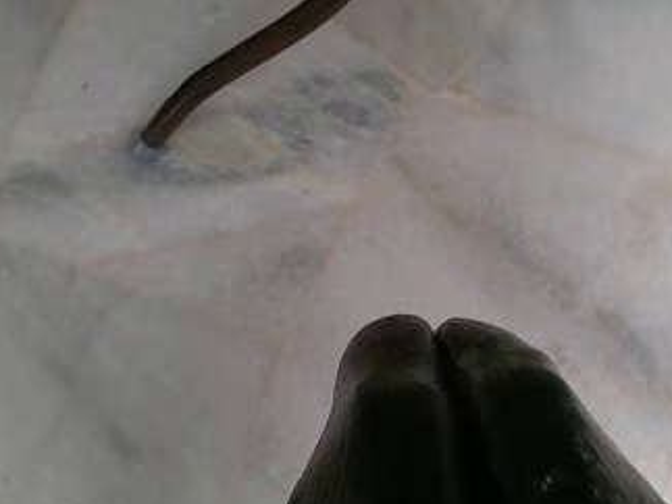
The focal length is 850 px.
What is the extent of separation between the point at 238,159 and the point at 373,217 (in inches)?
5.12

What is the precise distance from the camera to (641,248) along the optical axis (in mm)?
656

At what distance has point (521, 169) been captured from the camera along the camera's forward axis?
68.6 cm

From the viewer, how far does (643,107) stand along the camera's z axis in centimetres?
68.1

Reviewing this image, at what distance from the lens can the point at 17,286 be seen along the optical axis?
2.421 feet

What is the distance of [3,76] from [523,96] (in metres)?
0.480

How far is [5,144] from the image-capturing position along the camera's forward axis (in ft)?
2.545

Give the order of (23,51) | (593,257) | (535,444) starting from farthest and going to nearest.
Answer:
(23,51)
(593,257)
(535,444)

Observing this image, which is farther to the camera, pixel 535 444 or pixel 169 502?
pixel 169 502

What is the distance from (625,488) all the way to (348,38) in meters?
0.700

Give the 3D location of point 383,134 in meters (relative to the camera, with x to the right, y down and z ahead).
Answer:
(0.041, -0.098, 0.712)

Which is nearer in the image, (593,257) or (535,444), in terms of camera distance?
(535,444)

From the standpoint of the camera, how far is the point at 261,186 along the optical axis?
720 mm

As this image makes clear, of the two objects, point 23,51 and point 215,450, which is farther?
point 23,51

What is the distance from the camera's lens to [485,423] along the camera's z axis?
6.8 centimetres

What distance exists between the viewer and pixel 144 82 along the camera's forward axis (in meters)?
0.762

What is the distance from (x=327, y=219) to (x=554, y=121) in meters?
0.203

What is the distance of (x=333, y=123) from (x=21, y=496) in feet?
1.339

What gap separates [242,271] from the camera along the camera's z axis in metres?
0.704

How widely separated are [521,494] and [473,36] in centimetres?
69.3

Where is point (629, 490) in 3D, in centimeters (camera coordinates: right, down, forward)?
(2.4, 2.0, 6.7)

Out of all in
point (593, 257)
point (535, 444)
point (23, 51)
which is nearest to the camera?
point (535, 444)

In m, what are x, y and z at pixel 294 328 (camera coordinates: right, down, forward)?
(-0.034, 0.063, 0.686)
